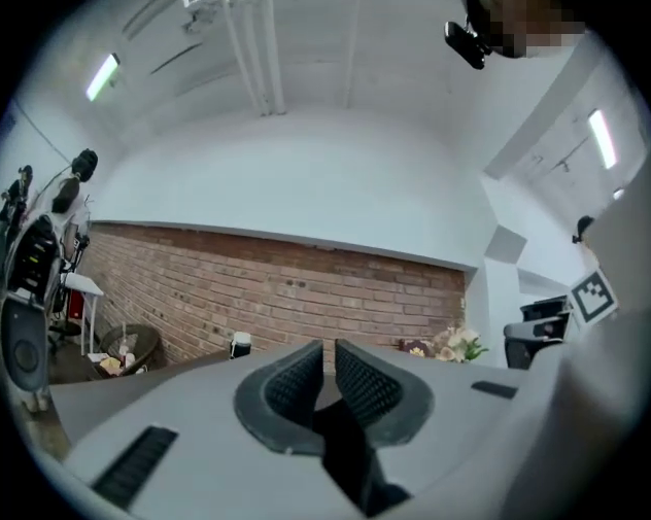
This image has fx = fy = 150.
> Find the depth of the spot at pixel 187,212. A rough figure will do. Don't use digits.
thirty-three inches
> Give the depth of the spot at pixel 387,236 relative to the camera. A rough figure will do. Don't use digits.
thirty-one inches
> Is the spot at pixel 239,174 located more distant from the camera compared to the spot at pixel 344,320?
yes
> The spot at pixel 187,212 to the spot at pixel 387,236, how far? A rough figure will do. Don't use digits.
fifty-one inches
> depth from camera for the spot at pixel 379,192
A rough figure will do. Don't use digits.
thirty-five inches
> What's the 3D distance the spot at pixel 379,192 to the spot at pixel 454,191? A rough figure will do. Don't use digits.
twenty-six inches
